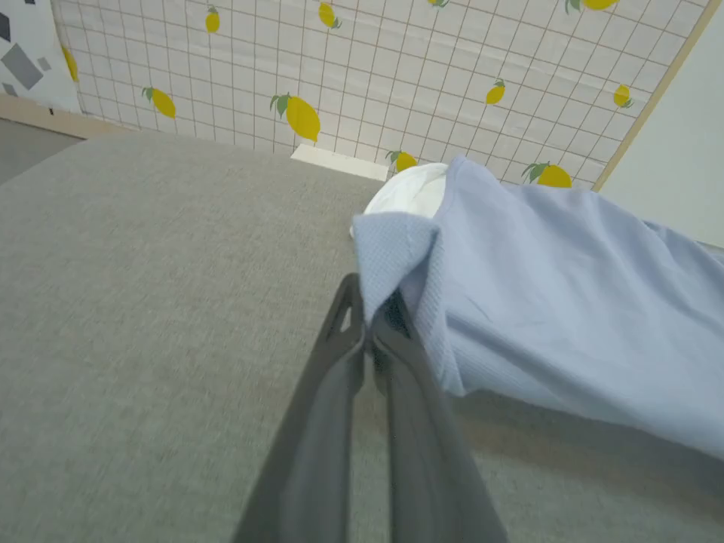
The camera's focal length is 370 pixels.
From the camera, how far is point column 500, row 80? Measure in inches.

Roughly 28.7 inches.

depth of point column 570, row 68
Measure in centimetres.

69.7 centimetres.

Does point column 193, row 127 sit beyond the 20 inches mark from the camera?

yes

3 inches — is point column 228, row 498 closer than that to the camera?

no

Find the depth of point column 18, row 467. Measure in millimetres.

Approximately 136 millimetres.

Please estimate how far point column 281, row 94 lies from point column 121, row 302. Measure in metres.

About 0.743 metres apart.

